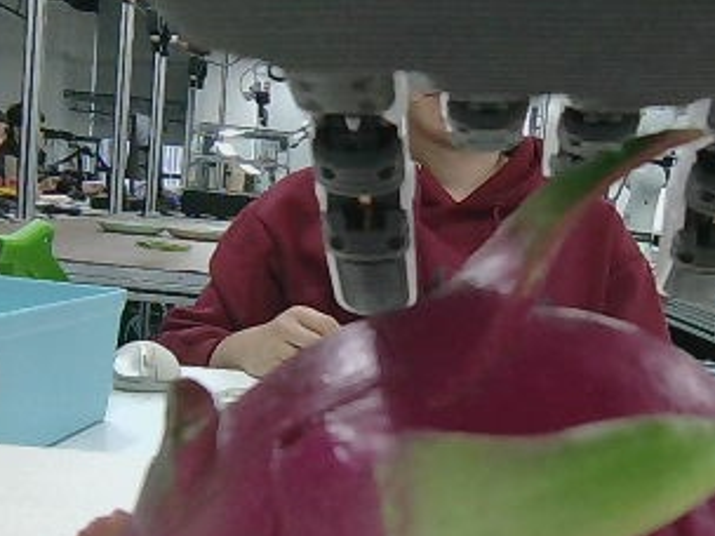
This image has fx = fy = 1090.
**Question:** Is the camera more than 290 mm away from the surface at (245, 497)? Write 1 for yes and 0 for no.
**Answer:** 0

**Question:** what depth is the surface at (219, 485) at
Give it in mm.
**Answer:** 150 mm

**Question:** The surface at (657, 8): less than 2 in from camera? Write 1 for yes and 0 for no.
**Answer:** 0

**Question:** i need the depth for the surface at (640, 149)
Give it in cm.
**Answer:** 17.5 cm

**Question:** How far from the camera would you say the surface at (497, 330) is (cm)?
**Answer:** 16.0 cm

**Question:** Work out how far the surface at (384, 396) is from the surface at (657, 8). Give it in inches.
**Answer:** 3.0 in

